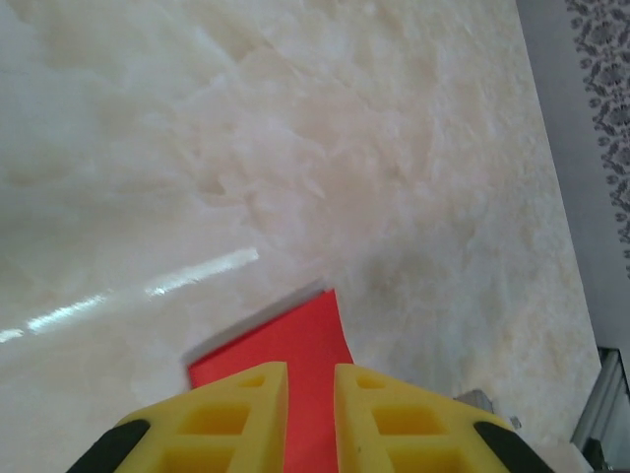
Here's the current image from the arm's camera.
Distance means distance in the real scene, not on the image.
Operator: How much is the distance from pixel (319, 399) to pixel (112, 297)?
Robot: Around 12.5cm, point to point.
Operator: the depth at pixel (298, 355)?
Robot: It's 21.3cm away.
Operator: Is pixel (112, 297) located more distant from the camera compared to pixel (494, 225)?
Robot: No.
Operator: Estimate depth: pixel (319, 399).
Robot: 21.9cm from the camera.
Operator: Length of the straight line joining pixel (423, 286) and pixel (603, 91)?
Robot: I'd say 50.1cm.
